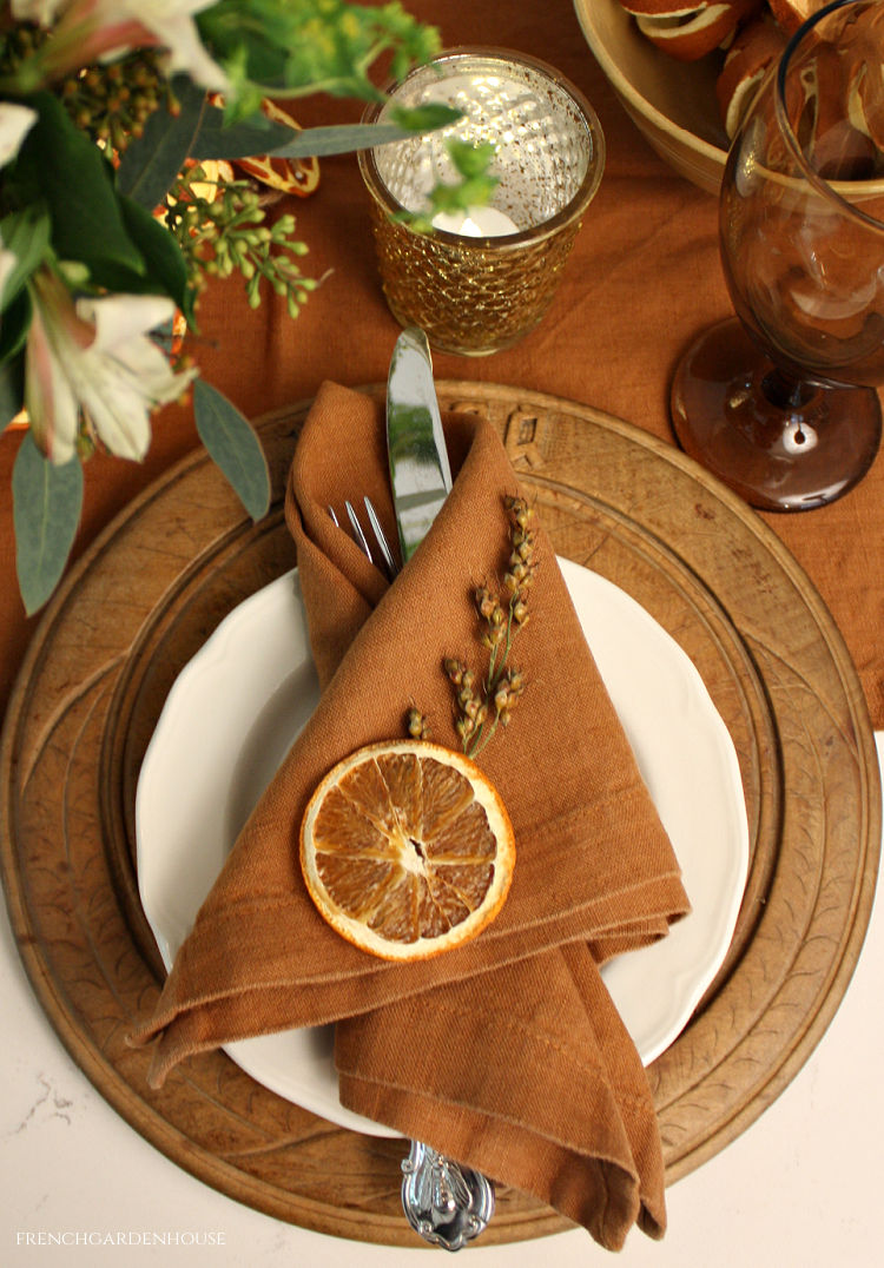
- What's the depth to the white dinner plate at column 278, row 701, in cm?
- It's roughly 39.3 cm from the lens.
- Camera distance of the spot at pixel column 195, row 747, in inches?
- Maybe 15.1 in.
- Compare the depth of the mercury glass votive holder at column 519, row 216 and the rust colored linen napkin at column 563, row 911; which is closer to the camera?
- The rust colored linen napkin is in front.
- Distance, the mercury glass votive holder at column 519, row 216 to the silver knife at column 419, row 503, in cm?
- The distance is about 10.5 cm.
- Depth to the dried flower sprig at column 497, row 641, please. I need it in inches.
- The depth is 14.6 in.
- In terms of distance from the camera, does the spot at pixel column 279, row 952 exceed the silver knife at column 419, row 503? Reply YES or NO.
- NO.
